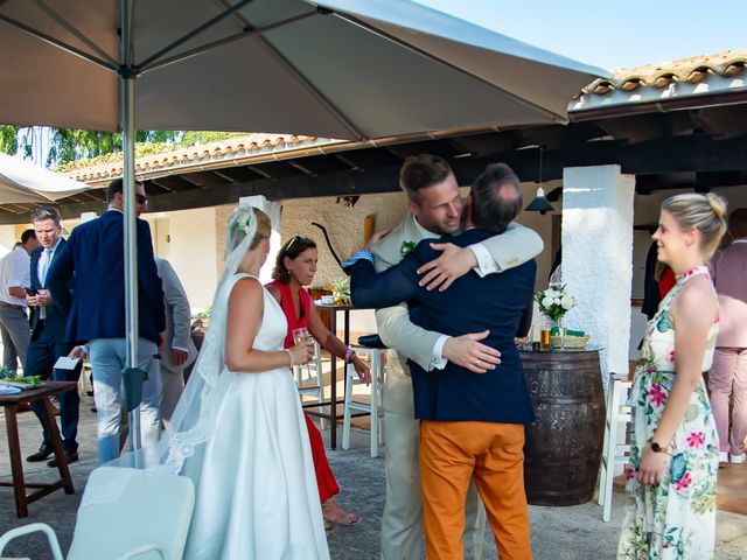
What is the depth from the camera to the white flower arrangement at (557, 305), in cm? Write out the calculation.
Opposite edges: (565, 285), (540, 312)
True size parallel to the image plane ≈ 22.8 cm
Size in pixels = √((565 − 540)² + (312 − 285)²) = 37 px
Focal length ≈ 740 px
Distance = focal length × true size / size in pixels = 740 × 22.8 / 37 = 456.0 cm
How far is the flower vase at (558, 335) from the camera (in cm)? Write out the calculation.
Opposite edges: (559, 319), (556, 348)
True size parallel to the image plane ≈ 18.4 cm
Size in pixels = √((559 − 556)² + (348 − 319)²) = 29 px
Distance = focal length × true size / size in pixels = 740 × 18.4 / 29 = 469.5 cm
